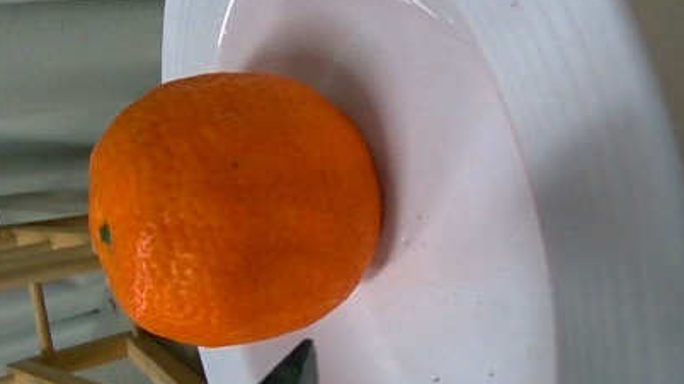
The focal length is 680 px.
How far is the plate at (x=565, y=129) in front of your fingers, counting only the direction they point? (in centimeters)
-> 1.0cm.
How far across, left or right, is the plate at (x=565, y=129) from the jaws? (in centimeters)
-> Right 1.1cm.
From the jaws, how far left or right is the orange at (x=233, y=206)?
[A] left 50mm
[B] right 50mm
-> [A]
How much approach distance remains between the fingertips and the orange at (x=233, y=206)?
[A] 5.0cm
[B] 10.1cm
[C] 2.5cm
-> [A]
